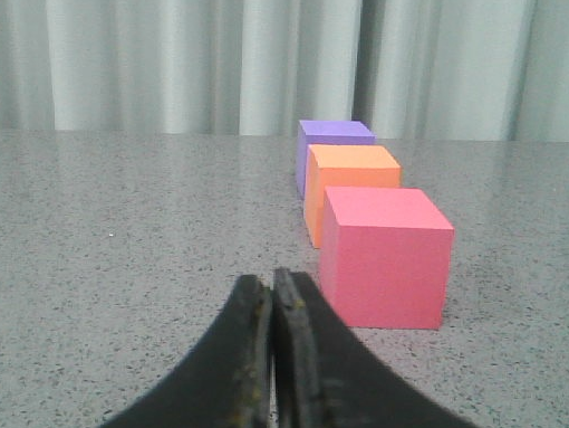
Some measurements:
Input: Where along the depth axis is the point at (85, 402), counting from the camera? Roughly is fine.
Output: 24 cm
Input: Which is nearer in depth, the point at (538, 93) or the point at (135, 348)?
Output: The point at (135, 348)
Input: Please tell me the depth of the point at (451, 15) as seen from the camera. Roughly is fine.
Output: 70 cm
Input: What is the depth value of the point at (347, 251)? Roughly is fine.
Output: 29 cm
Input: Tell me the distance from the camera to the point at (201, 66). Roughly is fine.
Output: 68 cm
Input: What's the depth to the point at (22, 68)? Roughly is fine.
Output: 67 cm
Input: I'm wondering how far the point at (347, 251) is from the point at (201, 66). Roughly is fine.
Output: 47 cm
